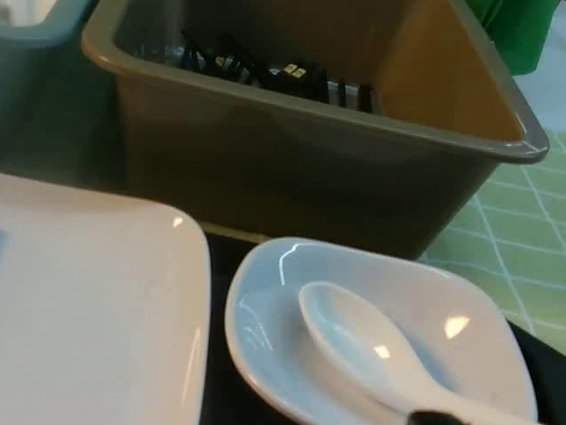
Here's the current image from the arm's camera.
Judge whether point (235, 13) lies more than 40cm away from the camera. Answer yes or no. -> yes
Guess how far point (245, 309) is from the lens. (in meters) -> About 0.325m.
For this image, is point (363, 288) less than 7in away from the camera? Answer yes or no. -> no
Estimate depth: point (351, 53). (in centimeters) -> Close to 59.0cm.
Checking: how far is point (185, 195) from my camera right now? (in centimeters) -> Its depth is about 39.2cm.
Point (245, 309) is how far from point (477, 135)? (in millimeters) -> roughly 163mm
